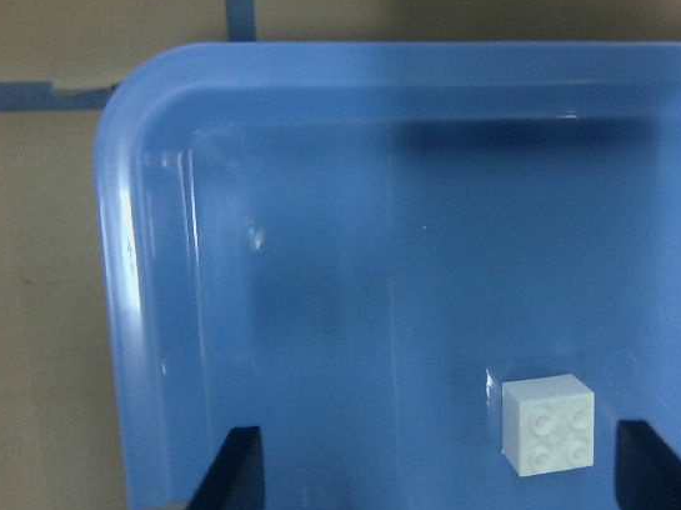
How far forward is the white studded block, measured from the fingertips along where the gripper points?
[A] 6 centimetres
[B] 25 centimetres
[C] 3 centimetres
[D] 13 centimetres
A
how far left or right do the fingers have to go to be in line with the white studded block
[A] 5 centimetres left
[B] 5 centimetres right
B
